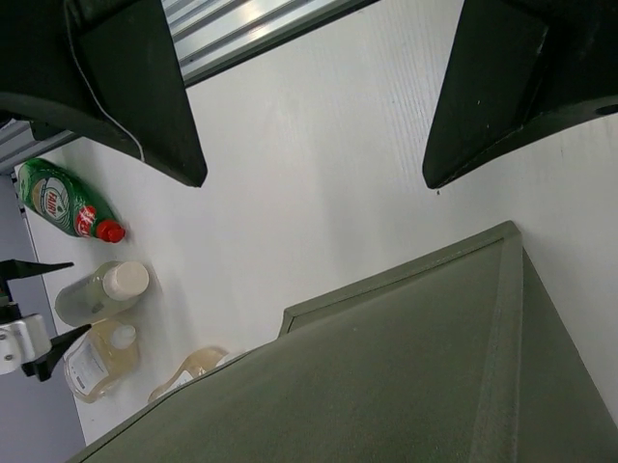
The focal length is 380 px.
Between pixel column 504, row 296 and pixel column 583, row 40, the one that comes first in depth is pixel column 583, row 40.
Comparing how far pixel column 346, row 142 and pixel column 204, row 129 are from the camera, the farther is pixel column 204, row 129.
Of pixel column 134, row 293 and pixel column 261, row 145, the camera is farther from pixel column 134, row 293.
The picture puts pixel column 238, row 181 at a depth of 425 millimeters.
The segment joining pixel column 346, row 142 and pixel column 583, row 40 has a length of 295 millimeters.
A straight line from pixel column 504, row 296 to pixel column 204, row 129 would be 365 millimeters long.
